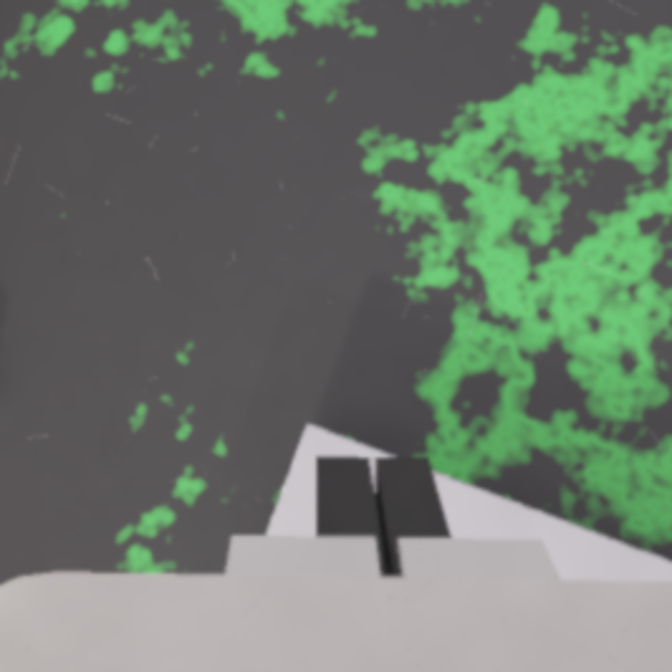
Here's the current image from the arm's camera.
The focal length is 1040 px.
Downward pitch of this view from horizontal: 79°
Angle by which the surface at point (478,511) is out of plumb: 90°
